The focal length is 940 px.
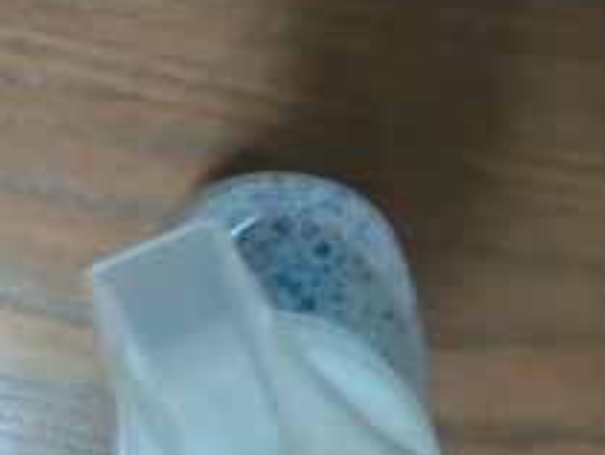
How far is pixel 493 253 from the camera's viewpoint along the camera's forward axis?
0.827 ft

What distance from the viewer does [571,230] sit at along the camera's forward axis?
10.01 inches

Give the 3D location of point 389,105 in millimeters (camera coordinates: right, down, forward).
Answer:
(20, -30, 246)

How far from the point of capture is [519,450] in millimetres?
256

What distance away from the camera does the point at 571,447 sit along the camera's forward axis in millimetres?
258

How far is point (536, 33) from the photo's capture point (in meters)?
0.250

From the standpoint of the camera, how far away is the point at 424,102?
0.812 feet

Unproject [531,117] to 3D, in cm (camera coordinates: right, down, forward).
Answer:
(5.4, -2.7, 25.1)

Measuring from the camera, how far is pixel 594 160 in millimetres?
254

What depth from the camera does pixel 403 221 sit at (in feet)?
0.816

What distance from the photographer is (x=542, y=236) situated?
0.253 m

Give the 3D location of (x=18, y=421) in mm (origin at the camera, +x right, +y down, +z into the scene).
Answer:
(-74, 51, 238)

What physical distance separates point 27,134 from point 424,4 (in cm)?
10.4

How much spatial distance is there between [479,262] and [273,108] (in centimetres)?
6.4

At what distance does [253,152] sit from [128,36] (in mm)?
43

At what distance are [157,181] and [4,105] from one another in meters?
0.044
